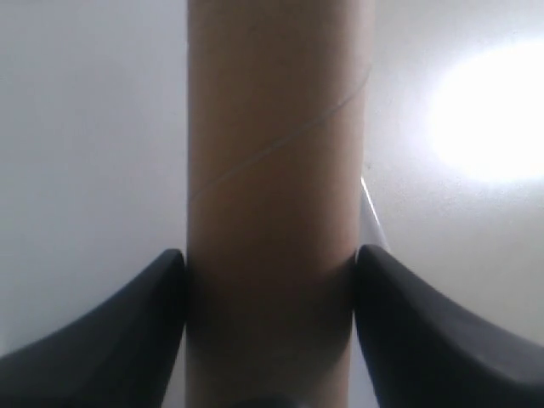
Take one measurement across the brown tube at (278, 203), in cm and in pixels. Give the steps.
Physical span ≈ 4.3 cm
Endpoints: (189, 203), (358, 204)
Span in pixels = sqrt((358 - 189)^2 + (204 - 203)^2) = 169 px
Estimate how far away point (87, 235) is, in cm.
15.7
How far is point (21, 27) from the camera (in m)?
0.15
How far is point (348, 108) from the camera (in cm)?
10.0
